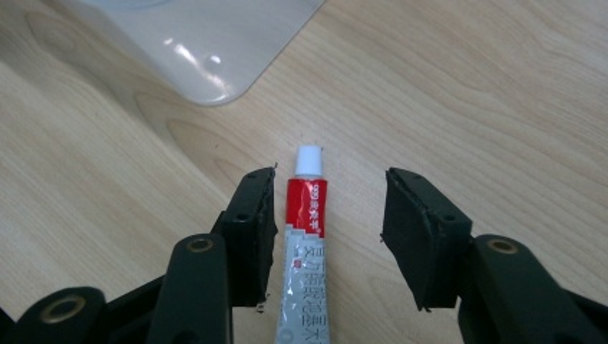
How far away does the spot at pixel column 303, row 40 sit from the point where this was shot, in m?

It's about 0.195 metres away.

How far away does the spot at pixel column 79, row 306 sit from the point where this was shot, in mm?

About 54 millimetres from the camera.

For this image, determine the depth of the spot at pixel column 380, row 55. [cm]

The depth is 19.2 centimetres.

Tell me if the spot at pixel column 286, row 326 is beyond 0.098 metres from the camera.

Yep

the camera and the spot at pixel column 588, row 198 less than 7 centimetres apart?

Nope

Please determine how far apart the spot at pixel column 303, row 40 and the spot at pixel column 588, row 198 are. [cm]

Estimated: 18.6 centimetres.

